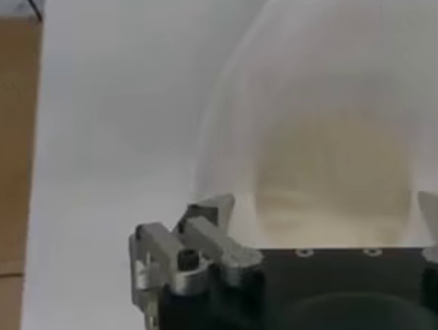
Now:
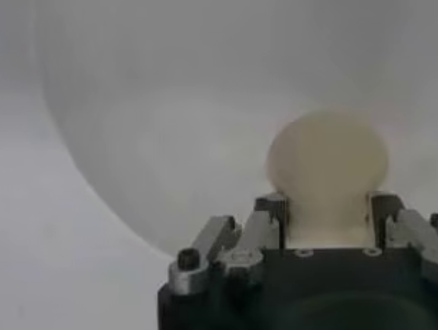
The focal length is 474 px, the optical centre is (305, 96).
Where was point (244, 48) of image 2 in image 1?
[400, 215]
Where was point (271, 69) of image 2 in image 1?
[426, 239]
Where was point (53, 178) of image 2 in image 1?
out of view
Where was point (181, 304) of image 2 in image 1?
on the gripper
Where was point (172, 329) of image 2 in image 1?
on the gripper
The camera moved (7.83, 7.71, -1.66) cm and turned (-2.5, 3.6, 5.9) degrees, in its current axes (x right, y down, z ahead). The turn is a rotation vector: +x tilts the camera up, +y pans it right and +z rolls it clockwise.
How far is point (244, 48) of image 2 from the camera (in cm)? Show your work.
In image 1: (400, 215)
Lens distortion: small
Corrected for the turn = (400, 215) rotated by (2.5, -3.6, -5.9) degrees = (379, 183)
Parallax in x = 379 − 244 = 135 px
Pixels from centre = 379 − 305 = 74 px
Depth = (focal length × move right − pixels from centre × move ahead) ÷ parallax = (474 × 7.83 − 74 × (-1.66)) ÷ 135 = (3711.42 − (-122.84)) ÷ 135 = 3834.26 ÷ 135 = 28.4 cm
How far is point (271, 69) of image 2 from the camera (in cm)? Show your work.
In image 1: (426, 239)
Lens distortion: small
Corrected for the turn = (426, 239) rotated by (2.5, -3.6, -5.9) degrees = (406, 204)
Parallax in x = 406 − 271 = 135 px
Pixels from centre = 406 − 305 = 101 px
Depth = (focal length × move right − pixels from centre × move ahead) ÷ parallax = (474 × 7.83 − 101 × (-1.66)) ÷ 135 = (3711.42 − (-167.66)) ÷ 135 = 3879.08 ÷ 135 = 28.7 cm
